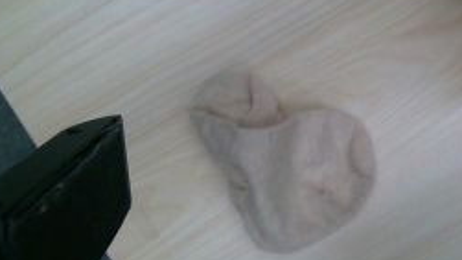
Question: Measured side to side, is the greyish-beige cloth @ (295,159) larger than 20 centimetres?
Answer: No

Question: From the camera, how far is the greyish-beige cloth @ (295,159)? Answer in cm. Round it. Say it as you would aloud.
Answer: Twenty-six centimetres

